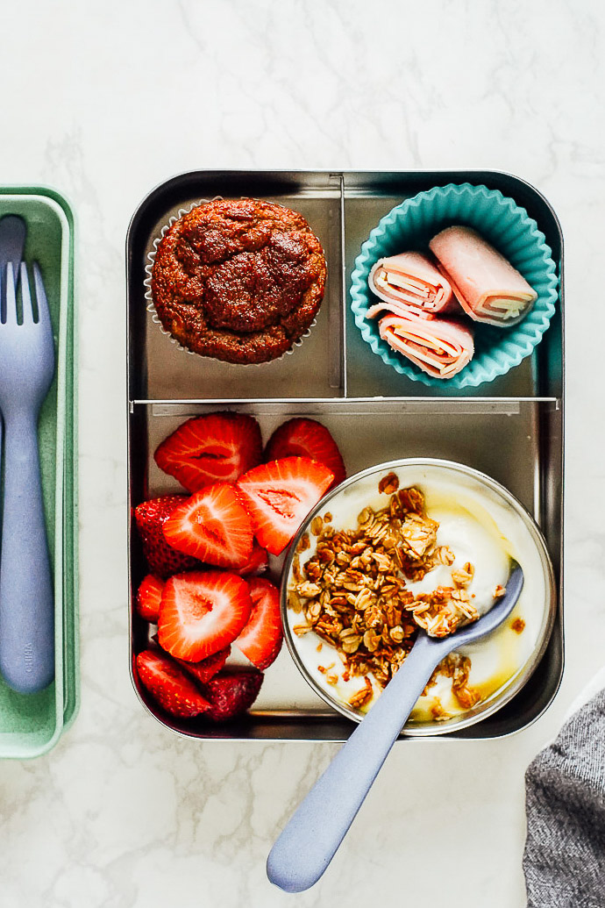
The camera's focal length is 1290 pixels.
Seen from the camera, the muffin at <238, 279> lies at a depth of 0.45 m.
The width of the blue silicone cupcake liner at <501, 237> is 0.07 m.
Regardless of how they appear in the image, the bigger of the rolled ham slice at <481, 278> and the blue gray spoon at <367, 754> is the blue gray spoon.
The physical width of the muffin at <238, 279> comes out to 0.06 m.
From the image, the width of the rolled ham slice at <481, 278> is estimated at 0.02 m.
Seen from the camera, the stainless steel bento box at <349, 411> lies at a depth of 0.49 m.
